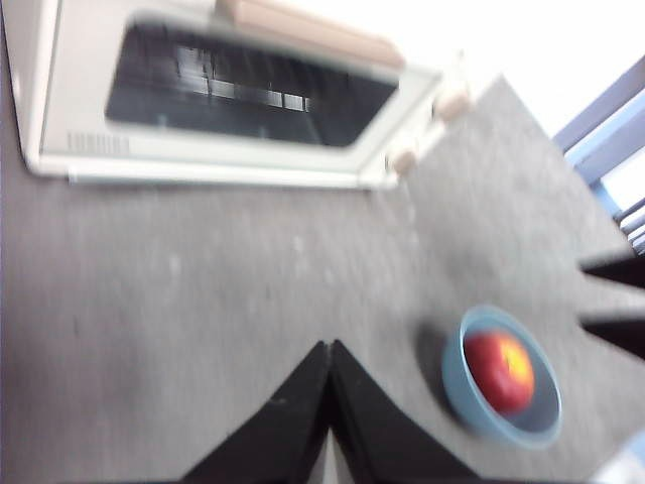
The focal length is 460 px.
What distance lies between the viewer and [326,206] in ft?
1.661

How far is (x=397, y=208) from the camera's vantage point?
57.7cm

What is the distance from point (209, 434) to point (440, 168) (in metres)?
0.519

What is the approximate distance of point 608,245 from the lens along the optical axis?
0.877 m

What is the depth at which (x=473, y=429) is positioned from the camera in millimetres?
441

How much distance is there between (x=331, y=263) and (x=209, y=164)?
0.153 metres

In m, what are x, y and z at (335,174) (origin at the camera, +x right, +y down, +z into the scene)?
(0.005, -0.072, 0.488)

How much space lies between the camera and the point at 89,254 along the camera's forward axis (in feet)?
1.100

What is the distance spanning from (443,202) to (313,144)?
0.280 metres

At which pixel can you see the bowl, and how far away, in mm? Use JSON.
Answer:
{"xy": [459, 383], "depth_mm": 405}

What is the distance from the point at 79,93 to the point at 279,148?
0.169 m

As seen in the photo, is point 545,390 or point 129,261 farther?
point 545,390

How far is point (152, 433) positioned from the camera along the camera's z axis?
0.293 m

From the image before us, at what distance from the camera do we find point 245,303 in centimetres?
38.2

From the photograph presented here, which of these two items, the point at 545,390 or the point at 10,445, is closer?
the point at 10,445

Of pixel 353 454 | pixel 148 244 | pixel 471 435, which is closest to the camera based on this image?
pixel 353 454

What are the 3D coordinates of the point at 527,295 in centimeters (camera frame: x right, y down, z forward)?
(26.8, 7.2, 62.4)

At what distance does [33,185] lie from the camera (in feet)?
1.122
